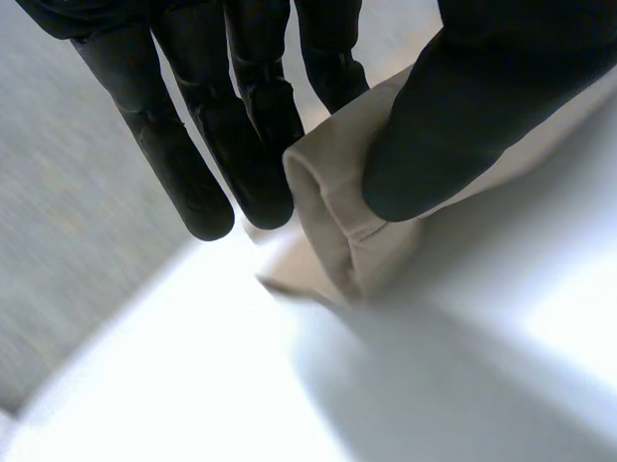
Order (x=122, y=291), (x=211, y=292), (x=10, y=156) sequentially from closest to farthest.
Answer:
1. (x=211, y=292)
2. (x=10, y=156)
3. (x=122, y=291)

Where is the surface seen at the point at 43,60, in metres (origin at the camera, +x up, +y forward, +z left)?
(0.224, 0.512, 0.347)

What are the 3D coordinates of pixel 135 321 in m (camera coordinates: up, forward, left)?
(-0.122, 0.526, 0.232)

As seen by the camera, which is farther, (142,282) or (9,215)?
(142,282)

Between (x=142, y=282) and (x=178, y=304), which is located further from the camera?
(x=142, y=282)

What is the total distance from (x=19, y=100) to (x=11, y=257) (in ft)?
0.696

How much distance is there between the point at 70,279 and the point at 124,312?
91 millimetres

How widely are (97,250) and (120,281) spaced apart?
0.193 feet

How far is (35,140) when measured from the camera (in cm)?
52.5

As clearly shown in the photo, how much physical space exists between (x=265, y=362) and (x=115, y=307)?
430 mm

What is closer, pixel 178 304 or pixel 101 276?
pixel 178 304

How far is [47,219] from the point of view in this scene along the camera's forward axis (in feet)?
1.799

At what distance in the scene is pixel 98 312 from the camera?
0.598 meters

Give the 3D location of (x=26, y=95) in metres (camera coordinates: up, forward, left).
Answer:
(0.177, 0.512, 0.369)

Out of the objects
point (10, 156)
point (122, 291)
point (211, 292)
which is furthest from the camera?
point (122, 291)

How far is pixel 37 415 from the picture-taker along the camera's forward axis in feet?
1.662

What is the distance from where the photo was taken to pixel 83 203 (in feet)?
1.844

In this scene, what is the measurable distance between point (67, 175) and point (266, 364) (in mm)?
449

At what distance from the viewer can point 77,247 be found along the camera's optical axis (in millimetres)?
570

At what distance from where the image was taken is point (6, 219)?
0.530m

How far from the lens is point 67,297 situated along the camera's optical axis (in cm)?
57.8

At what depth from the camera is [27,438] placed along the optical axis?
1.560 feet

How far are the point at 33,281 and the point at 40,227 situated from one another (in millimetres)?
80
